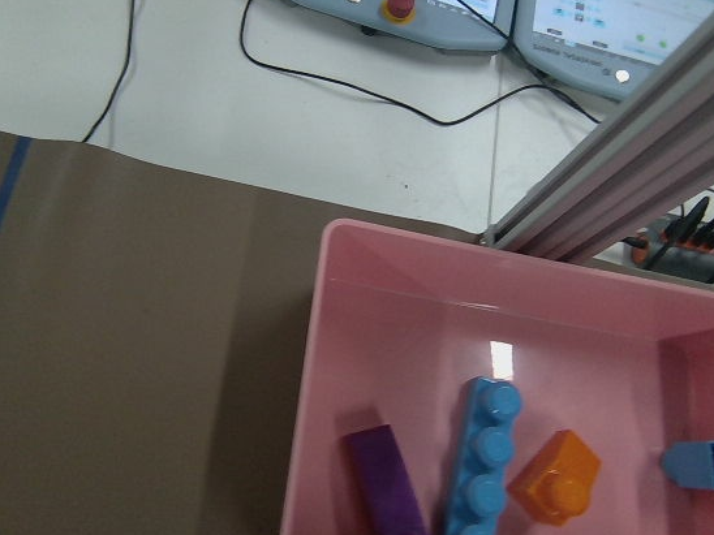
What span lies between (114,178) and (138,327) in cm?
11.8

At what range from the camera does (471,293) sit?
1.483 feet

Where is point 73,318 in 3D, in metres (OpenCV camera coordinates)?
(-0.200, 0.036, 0.428)

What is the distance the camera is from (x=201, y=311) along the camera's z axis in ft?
1.456

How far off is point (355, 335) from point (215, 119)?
293mm

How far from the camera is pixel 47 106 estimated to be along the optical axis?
58.7 centimetres

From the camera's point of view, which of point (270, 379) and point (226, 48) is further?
point (226, 48)

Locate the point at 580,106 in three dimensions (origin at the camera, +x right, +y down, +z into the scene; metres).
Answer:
(0.252, -0.183, 0.685)

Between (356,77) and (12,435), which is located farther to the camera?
(356,77)

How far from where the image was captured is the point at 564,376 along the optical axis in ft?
1.551

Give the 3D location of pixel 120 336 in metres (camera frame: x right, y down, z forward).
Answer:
(-0.168, 0.049, 0.430)

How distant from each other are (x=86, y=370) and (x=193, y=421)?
82 mm

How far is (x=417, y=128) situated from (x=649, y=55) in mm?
287

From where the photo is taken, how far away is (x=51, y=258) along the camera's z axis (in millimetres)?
438

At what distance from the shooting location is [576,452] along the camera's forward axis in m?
0.430

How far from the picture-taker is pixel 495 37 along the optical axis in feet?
2.167

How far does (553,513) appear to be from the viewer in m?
0.413

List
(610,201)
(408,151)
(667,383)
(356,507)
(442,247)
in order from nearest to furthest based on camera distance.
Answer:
(610,201) → (442,247) → (356,507) → (667,383) → (408,151)

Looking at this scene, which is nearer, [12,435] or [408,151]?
[12,435]

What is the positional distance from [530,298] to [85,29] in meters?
0.517

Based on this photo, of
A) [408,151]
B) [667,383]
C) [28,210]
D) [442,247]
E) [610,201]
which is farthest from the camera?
[408,151]

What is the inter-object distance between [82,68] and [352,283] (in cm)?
37.4

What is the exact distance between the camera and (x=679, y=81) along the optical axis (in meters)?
0.265
